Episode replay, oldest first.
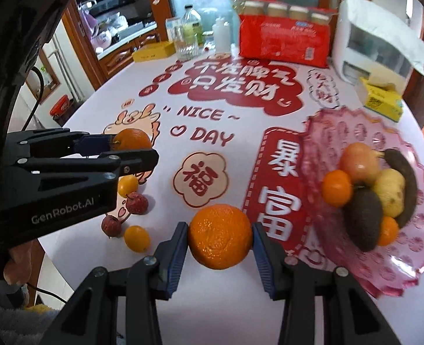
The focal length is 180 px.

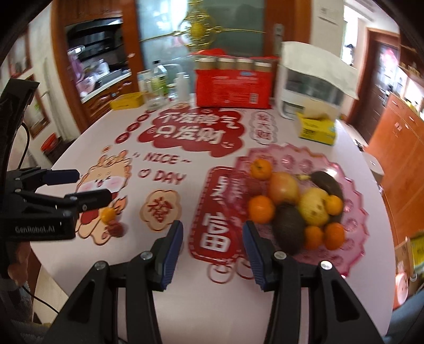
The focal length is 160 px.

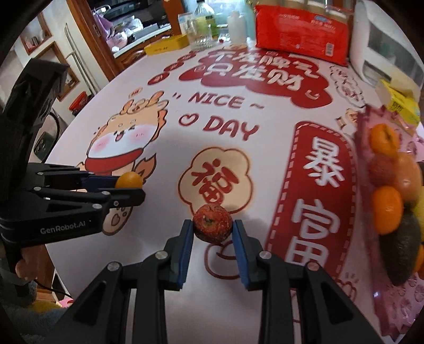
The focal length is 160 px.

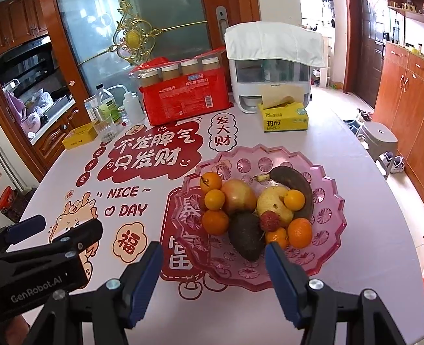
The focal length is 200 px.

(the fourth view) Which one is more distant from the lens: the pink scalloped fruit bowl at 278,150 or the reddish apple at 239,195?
The pink scalloped fruit bowl
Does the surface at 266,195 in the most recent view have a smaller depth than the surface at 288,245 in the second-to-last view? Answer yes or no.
No
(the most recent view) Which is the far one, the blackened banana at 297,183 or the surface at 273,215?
The blackened banana at 297,183
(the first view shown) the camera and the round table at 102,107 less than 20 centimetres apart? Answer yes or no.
No
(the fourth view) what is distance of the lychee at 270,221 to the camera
26.4 centimetres
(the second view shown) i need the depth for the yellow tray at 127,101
61.2 centimetres
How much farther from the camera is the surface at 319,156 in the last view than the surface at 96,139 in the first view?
31.2 centimetres
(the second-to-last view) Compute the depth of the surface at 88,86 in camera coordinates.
94.0 centimetres
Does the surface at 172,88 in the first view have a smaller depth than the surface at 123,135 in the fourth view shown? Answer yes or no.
Yes
